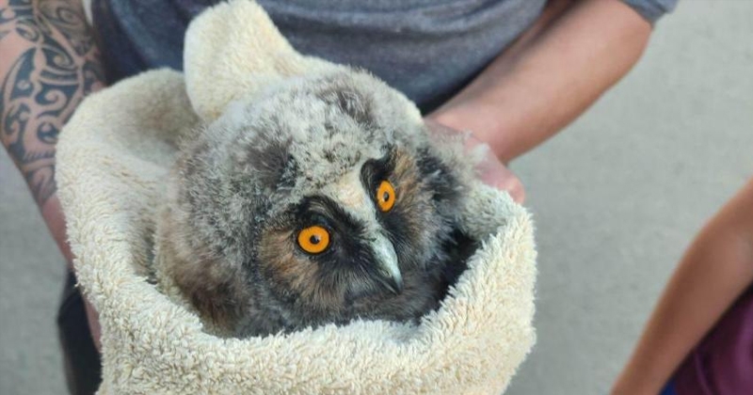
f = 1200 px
Query: What's the depth to the owl at pixel (314, 211)?
A. 0.53 m
B. 0.24 m
C. 0.35 m
Result: A. 0.53 m
Query: quick check: the spot at (292, 164) or the spot at (682, 315) closer to cam?
A. the spot at (682, 315)
B. the spot at (292, 164)
Result: B. the spot at (292, 164)
Query: Quick sanity check: the spot at (186, 230) more than 0.9 m out from the camera?
A. No
B. Yes
Result: A. No
